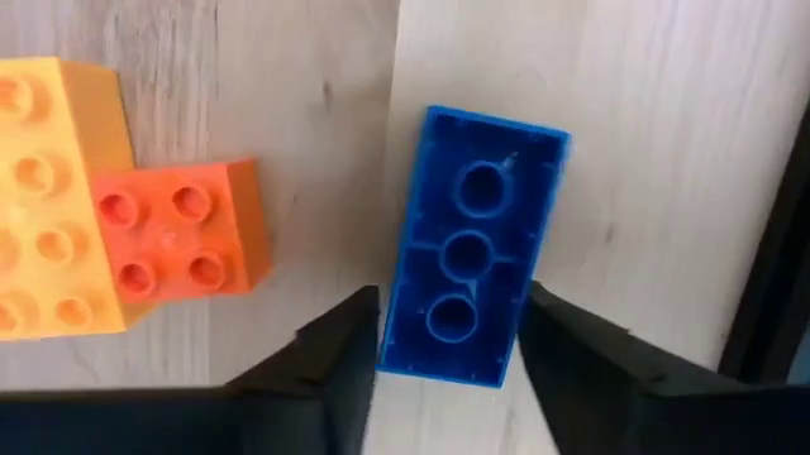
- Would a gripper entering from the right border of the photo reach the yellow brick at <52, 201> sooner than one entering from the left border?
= no
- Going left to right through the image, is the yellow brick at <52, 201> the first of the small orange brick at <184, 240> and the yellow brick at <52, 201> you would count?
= yes
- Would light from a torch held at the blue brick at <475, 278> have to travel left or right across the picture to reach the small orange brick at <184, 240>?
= left
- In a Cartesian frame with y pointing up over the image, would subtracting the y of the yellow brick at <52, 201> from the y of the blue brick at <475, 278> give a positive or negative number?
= negative
